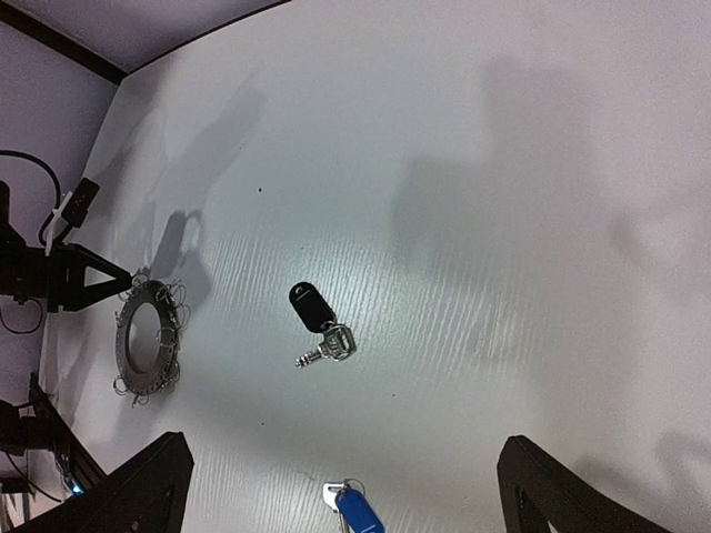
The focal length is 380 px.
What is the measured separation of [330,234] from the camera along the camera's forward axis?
0.31m

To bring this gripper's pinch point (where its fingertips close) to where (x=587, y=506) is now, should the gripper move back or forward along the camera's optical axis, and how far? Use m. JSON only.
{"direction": "back", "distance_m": 0.039}

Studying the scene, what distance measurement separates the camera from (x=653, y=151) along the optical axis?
0.636 feet

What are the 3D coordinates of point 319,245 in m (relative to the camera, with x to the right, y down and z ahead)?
(-0.022, -0.018, 0.311)

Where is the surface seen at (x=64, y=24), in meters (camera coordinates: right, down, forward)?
(-0.599, -0.517, 0.541)

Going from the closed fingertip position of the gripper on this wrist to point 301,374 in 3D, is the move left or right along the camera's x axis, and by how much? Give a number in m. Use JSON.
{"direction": "left", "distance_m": 0.035}

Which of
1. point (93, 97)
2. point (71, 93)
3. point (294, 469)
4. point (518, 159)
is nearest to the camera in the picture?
point (518, 159)

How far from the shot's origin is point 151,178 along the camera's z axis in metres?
0.49

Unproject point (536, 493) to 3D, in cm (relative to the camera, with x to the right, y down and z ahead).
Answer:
(4.5, 5.4, 7.2)

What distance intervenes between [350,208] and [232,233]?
0.13 metres

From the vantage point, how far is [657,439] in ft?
0.52

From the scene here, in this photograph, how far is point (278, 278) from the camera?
326 mm

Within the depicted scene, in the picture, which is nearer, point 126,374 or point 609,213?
point 609,213

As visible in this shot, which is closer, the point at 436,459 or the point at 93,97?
the point at 436,459

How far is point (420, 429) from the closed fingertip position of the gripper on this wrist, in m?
0.16

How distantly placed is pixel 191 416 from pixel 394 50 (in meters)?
0.41

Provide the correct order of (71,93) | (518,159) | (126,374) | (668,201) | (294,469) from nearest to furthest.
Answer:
(668,201)
(518,159)
(294,469)
(126,374)
(71,93)

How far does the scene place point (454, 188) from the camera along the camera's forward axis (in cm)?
26.4

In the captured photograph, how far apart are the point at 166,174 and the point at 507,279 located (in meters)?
0.44

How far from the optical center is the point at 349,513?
24.1 centimetres

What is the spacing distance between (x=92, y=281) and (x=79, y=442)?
268 mm

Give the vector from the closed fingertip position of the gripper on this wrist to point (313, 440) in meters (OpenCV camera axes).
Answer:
(-0.025, 0.082, 0.180)

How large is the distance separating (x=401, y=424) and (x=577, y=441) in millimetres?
118

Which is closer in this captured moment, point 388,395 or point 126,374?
point 388,395

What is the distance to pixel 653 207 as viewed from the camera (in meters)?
0.19

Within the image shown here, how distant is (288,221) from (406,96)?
152 millimetres

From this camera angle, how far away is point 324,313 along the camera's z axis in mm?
290
